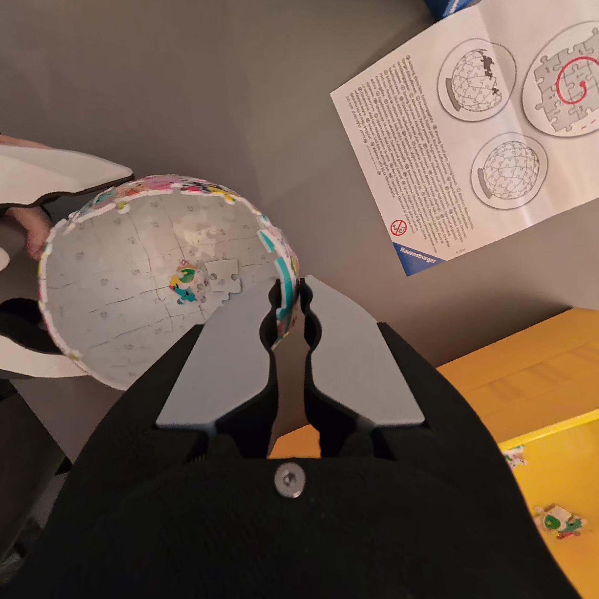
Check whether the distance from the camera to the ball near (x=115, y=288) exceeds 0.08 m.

yep

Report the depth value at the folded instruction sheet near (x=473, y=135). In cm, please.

18.6 cm

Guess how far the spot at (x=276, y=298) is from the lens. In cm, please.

12.2 cm

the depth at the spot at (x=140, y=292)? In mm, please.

153 mm

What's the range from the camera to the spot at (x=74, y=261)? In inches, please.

4.8 in

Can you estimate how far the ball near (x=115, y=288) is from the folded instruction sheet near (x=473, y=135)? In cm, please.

25.1 cm

